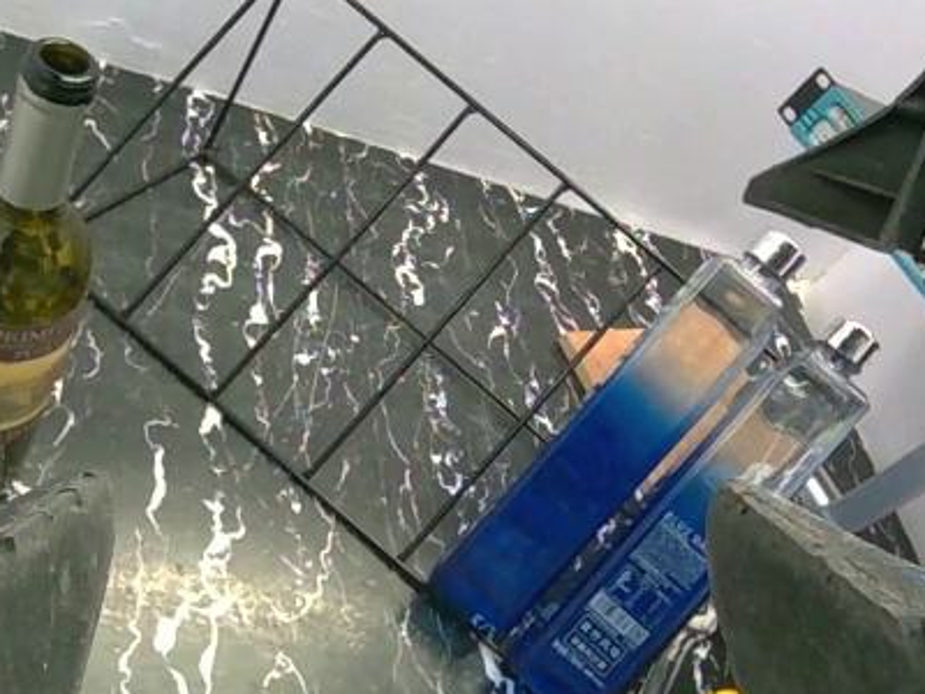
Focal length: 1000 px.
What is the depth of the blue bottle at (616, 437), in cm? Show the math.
True size ≈ 33.0 cm
Edges: (445, 609), (801, 252)
Size in pixels = √((801 − 445)² + (609 − 252)²) = 504 px
Distance from the camera = focal length × true size / size in pixels = 1000 × 33.0 / 504 = 65.5 cm
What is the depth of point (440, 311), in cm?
86.4
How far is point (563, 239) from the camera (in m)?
1.025
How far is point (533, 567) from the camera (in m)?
0.641
